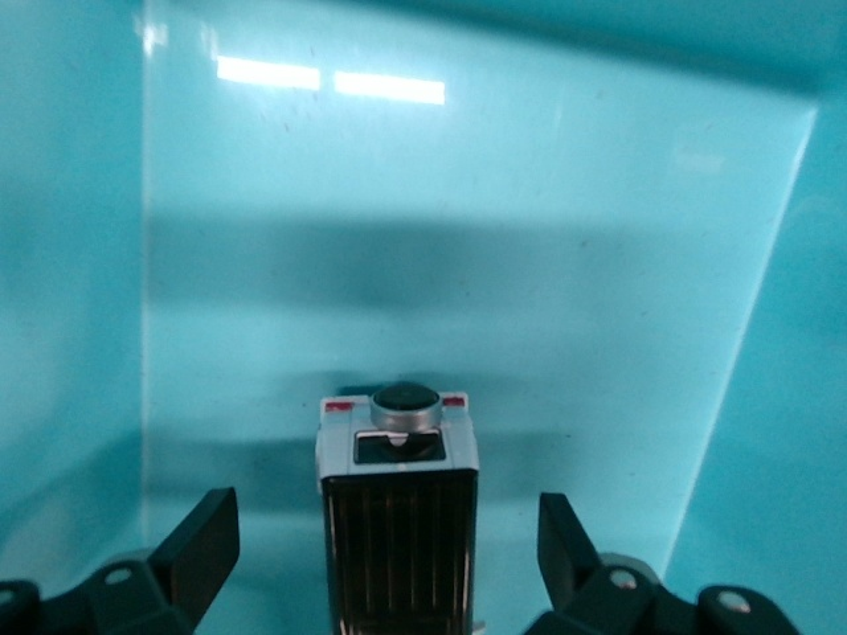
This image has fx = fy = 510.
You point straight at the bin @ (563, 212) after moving 5.7 cm right and 9.4 cm up.
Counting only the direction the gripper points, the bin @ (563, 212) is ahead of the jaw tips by 2.1 cm.
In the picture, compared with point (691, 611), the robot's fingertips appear higher.
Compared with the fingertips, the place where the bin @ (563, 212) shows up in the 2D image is higher.
